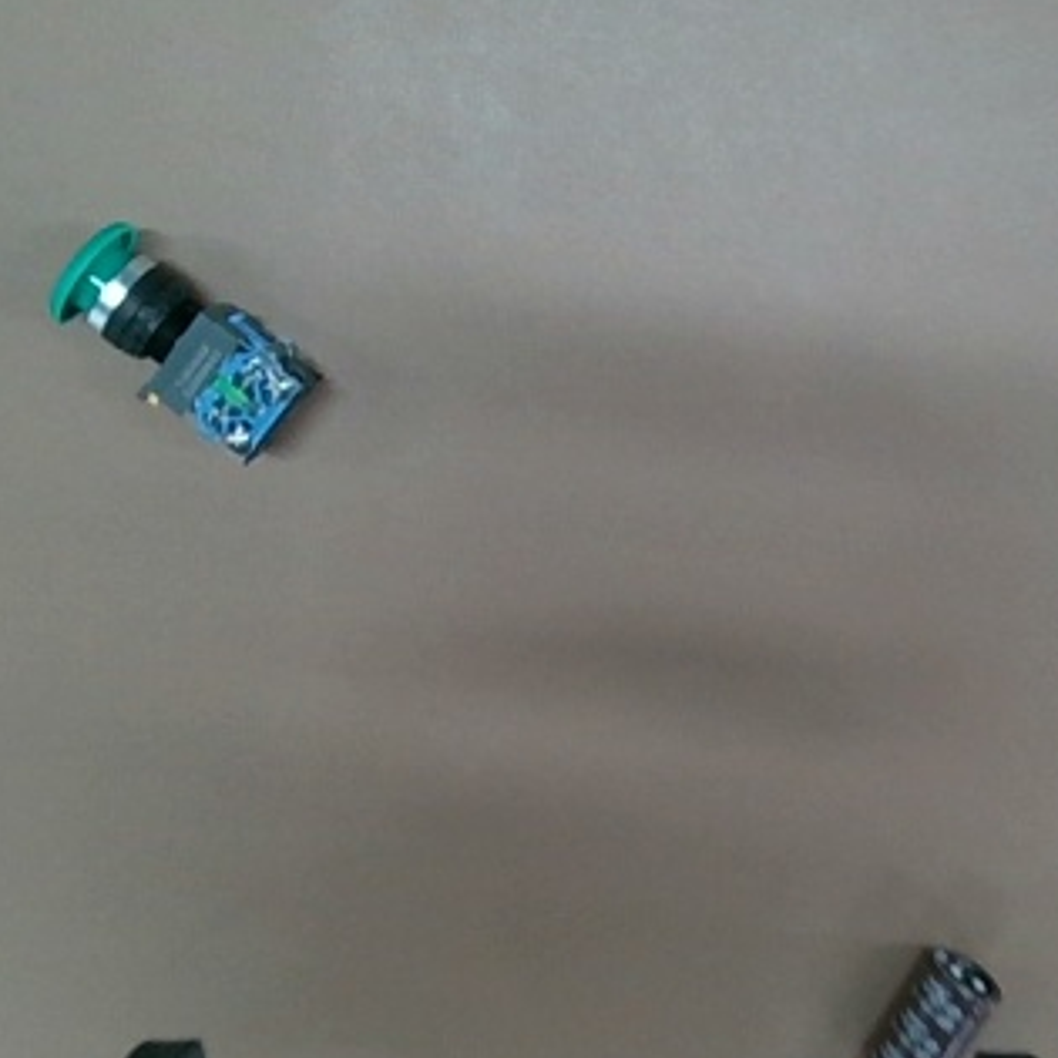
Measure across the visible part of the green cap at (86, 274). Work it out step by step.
Physical size ≈ 3.7 cm
Edges: (50, 316), (130, 226)
Apparent size = √((130 - 50)² + (316 - 226)²) = 120 px
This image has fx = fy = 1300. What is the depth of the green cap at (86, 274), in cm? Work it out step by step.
Depth = focal length × physical size / apparent size = 1300 × 3.7 / 120 = 40.1 cm
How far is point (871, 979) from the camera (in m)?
0.502
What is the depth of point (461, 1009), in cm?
50.7
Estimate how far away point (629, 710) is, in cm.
46.9
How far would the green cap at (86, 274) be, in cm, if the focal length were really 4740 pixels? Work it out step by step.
Depth = focal length × physical size / apparent size = 4740 × 3.7 / 120 = 146.2 cm
